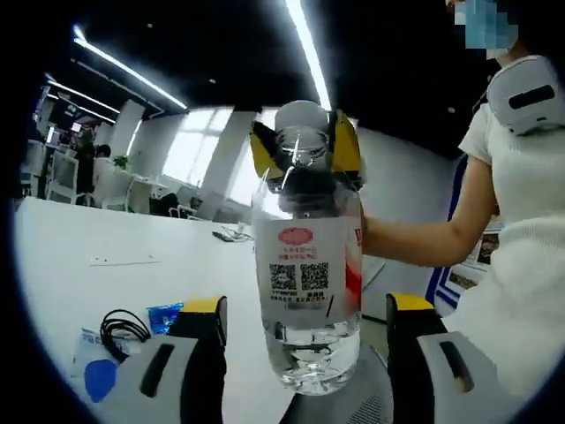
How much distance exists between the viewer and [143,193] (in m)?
2.15

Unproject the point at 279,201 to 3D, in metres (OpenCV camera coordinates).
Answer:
(-0.009, -0.007, 0.079)

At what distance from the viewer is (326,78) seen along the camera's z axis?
201.1cm

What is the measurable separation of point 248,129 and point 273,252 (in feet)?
11.20

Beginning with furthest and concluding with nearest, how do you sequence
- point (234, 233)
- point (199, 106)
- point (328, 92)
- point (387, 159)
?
point (199, 106) → point (387, 159) → point (328, 92) → point (234, 233)

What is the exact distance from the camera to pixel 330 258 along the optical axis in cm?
7.3

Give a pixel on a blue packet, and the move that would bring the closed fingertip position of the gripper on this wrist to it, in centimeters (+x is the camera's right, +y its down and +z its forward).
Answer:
(163, 316), offset (-28.7, 15.6, 14.8)

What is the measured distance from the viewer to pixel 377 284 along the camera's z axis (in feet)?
7.40

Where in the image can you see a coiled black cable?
(122, 327)

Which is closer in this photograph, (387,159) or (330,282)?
(330,282)

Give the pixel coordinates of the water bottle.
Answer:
[307, 283]

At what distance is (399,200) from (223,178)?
2.81m

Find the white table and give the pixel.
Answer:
(115, 265)

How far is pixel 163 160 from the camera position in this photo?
3.54 metres

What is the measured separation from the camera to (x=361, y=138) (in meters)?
2.59

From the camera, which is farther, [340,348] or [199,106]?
[199,106]

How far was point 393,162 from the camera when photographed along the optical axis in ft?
8.08

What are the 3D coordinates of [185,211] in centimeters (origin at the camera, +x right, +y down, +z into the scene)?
(-159.2, -9.5, 222.3)

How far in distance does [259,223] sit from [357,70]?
2590 millimetres

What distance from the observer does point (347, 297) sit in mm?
75

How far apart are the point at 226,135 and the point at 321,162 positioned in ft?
11.75
